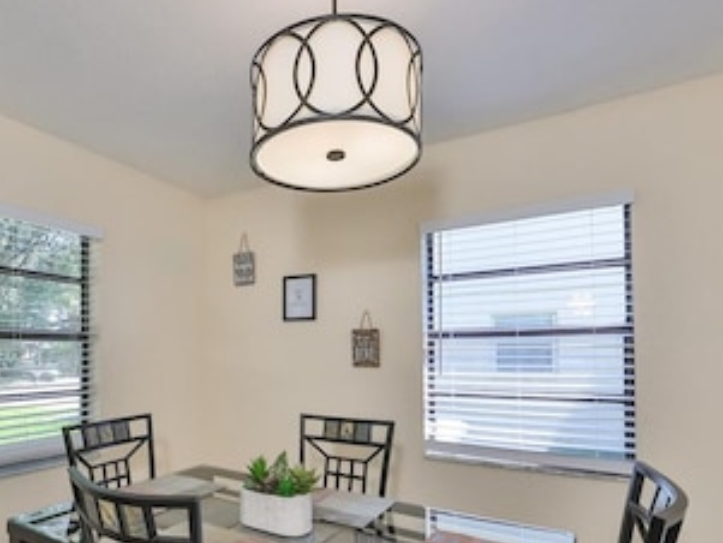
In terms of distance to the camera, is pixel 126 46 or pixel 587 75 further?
pixel 587 75

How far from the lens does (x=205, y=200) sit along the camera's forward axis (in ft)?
12.0

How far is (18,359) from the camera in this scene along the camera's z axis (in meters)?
2.29

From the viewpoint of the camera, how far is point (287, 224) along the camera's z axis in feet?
10.9

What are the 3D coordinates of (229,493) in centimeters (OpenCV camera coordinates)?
(-54, 88, 191)

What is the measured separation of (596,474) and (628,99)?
1.65 metres

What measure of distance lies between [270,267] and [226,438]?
117cm

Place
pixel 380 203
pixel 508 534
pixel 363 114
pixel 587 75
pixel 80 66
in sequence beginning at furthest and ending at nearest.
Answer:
pixel 380 203 → pixel 587 75 → pixel 80 66 → pixel 508 534 → pixel 363 114

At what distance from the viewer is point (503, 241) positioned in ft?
9.20

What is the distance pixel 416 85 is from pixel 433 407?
5.87 feet

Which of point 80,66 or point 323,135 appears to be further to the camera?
point 80,66

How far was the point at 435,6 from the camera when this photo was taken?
76.3 inches

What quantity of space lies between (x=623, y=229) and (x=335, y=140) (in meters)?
1.64

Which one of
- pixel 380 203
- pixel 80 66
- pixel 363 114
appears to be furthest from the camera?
pixel 380 203

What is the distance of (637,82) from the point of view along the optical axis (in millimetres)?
2568

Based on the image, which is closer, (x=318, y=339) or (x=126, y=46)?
(x=126, y=46)

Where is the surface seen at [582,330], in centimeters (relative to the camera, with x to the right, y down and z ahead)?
(95, 30, 260)

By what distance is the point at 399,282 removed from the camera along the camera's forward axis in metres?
2.95

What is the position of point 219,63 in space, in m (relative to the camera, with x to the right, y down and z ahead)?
(-0.59, -0.78, 2.11)

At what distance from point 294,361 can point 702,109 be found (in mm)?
2218

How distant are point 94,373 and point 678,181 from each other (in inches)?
115

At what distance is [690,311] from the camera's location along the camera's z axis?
8.04 feet

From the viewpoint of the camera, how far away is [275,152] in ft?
4.85
